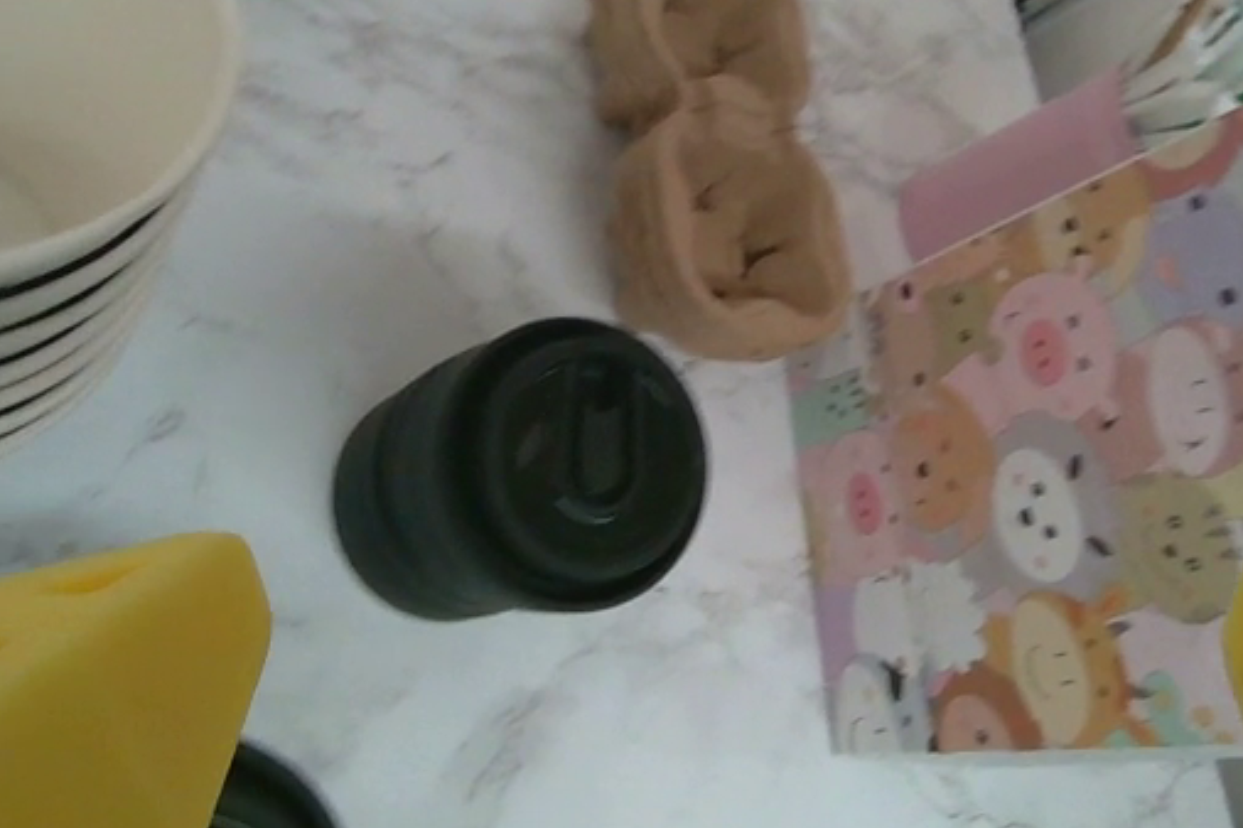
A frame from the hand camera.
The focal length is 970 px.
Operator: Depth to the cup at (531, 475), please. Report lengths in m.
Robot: Close to 0.269 meters.
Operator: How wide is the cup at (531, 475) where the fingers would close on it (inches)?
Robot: 3.1 inches or so.
